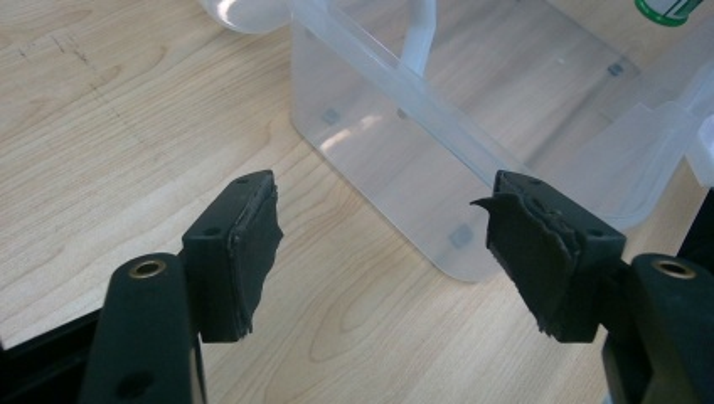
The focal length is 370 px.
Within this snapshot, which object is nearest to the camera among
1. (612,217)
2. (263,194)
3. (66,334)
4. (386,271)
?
(66,334)

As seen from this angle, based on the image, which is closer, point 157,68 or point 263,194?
point 263,194

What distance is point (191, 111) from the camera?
0.239m

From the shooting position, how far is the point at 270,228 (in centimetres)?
10.0

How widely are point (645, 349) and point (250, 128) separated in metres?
0.229

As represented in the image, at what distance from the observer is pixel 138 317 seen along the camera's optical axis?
0.197 feet

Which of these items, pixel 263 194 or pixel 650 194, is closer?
pixel 263 194

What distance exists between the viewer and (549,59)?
1.076ft

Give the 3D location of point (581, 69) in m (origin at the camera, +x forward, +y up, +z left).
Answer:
(0.330, 0.121, -0.205)

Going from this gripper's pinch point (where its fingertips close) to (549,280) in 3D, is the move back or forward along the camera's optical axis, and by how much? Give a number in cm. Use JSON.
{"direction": "back", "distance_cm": 2.8}

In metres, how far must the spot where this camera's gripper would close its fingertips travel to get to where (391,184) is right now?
0.099

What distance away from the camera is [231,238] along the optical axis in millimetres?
77

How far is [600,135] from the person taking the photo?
0.292 metres

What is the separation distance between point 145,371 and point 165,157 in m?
0.198

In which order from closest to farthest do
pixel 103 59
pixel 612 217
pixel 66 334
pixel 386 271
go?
pixel 66 334 → pixel 612 217 → pixel 386 271 → pixel 103 59

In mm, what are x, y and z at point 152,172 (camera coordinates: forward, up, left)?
(216, 18, 121)

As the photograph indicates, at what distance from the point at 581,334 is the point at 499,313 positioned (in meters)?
0.145

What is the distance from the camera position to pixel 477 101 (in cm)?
28.7

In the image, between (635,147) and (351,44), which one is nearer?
(351,44)

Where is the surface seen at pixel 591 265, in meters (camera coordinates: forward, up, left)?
(0.073, -0.013, -0.047)

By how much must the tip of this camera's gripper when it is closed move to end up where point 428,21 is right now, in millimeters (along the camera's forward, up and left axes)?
(30, 64, -22)

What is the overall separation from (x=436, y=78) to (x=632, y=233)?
0.182 m

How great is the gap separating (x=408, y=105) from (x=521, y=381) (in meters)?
0.163

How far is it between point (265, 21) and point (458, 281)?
237 mm

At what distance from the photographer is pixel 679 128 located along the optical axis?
0.163 meters

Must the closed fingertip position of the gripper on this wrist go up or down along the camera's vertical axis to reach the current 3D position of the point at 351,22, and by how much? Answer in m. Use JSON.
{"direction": "up", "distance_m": 0.069}

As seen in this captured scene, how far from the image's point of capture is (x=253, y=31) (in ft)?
0.829
